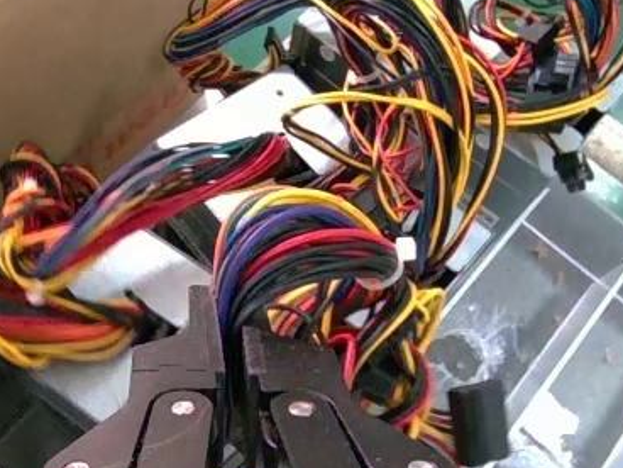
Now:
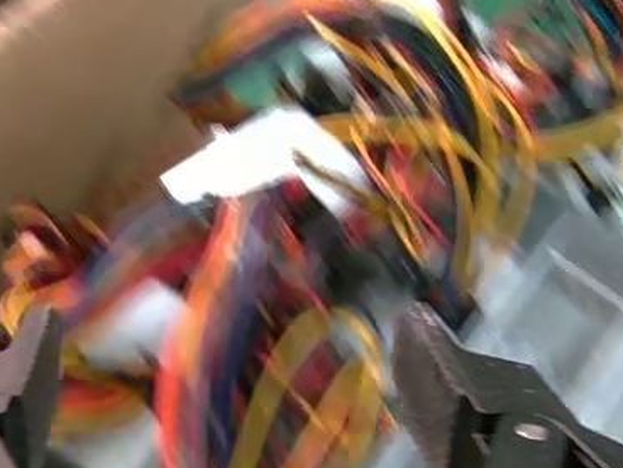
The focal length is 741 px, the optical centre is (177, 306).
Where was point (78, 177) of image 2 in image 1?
[70, 127]
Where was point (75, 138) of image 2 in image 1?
[68, 89]
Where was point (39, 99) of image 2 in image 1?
[35, 49]
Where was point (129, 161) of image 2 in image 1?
[119, 111]
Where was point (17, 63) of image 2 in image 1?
[15, 13]
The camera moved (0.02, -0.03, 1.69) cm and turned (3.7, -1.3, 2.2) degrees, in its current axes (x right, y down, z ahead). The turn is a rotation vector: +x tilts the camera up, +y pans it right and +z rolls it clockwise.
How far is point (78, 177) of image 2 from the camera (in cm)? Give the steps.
In image 1: (70, 127)
Lens distortion: small
With the camera's turn undone = (70, 127) rotated by (-3.7, 1.3, -2.2) degrees = (83, 181)
Disparity in x = 83 - 78 = 5 px, too small to triangulate
Depth ≈ 43.9 cm
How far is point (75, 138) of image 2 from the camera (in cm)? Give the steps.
In image 1: (68, 89)
Lens distortion: small
With the camera's turn undone = (68, 89) rotated by (-3.7, 1.3, -2.2) degrees = (80, 145)
Disparity in y = 145 - 138 = 7 px, too small to triangulate
Depth ≈ 41.6 cm
